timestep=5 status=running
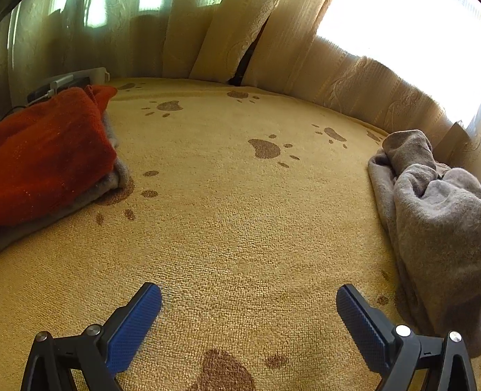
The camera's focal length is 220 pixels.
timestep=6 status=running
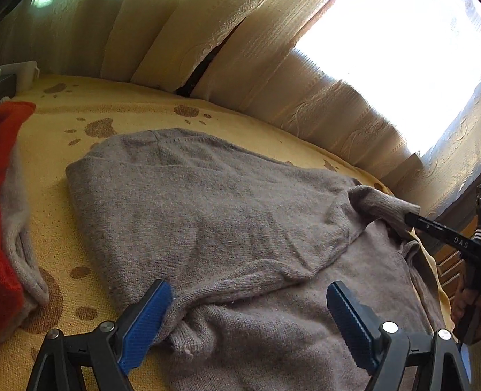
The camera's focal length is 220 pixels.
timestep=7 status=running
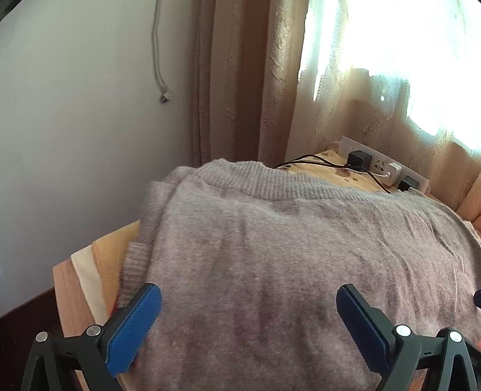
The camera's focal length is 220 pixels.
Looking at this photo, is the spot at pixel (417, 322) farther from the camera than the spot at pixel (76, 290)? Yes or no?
No
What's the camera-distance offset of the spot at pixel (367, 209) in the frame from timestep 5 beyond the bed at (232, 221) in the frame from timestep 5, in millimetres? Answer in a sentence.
I'd say 44 mm.
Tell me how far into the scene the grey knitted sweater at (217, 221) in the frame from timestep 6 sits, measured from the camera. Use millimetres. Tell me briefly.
Maybe 153 mm.
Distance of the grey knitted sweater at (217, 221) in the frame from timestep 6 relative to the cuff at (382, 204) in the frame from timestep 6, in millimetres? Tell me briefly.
243 mm or so.
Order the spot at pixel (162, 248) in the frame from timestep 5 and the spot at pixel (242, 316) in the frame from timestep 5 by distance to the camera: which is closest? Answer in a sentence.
The spot at pixel (242, 316) in the frame from timestep 5 is nearer.
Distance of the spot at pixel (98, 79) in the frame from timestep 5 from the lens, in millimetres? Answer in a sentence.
I'd estimate 318 mm.
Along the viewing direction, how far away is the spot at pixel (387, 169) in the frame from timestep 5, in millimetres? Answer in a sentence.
I'd say 244 mm.
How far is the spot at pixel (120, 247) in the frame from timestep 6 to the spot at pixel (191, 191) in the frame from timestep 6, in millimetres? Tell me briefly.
Close to 76 mm.
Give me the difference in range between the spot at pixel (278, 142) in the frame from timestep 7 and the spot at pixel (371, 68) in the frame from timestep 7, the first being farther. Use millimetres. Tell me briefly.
237 mm.
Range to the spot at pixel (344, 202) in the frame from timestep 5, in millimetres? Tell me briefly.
198 mm from the camera.
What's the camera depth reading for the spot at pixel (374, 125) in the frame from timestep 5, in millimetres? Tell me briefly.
About 429 mm.
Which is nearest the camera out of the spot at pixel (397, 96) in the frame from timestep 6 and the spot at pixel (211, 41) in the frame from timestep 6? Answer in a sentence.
The closer one is the spot at pixel (211, 41) in the frame from timestep 6.
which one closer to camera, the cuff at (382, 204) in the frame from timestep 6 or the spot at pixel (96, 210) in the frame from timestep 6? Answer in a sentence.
The spot at pixel (96, 210) in the frame from timestep 6 is closer.
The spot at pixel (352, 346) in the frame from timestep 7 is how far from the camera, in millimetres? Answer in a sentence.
It's 87 mm away.
